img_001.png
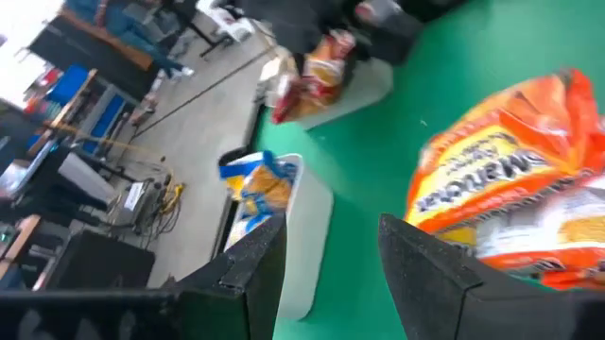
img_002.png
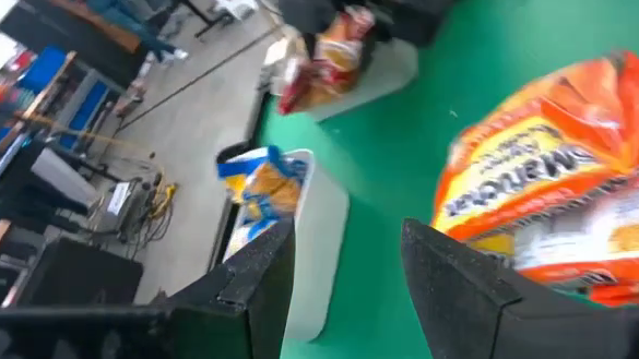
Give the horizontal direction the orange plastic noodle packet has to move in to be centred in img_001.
Left

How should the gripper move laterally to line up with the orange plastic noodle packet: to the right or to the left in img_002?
Right

